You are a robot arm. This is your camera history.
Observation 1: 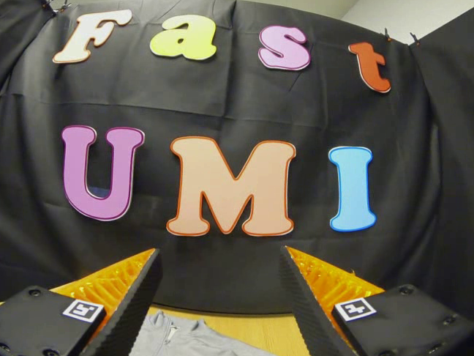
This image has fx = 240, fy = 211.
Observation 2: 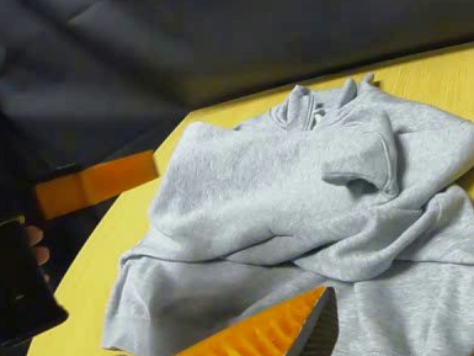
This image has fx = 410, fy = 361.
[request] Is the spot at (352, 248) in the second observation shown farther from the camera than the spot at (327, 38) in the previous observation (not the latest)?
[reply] No.
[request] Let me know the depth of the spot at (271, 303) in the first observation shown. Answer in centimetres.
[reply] 65 cm.
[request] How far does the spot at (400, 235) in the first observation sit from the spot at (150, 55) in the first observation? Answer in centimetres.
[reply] 112 cm.
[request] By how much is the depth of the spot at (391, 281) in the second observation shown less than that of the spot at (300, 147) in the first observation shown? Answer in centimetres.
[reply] 44 cm.
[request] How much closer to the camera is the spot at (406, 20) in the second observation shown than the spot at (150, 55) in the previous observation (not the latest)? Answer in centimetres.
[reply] 13 cm.
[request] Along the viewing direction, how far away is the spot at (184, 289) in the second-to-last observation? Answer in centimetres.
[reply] 66 cm.
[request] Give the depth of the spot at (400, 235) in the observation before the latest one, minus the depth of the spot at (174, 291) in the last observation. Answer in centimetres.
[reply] 24 cm.
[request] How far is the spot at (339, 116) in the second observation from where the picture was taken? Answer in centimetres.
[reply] 51 cm.
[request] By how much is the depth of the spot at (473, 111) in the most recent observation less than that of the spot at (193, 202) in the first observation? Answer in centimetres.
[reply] 28 cm.
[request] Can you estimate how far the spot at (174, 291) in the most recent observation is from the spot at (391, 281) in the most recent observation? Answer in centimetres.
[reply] 24 cm.
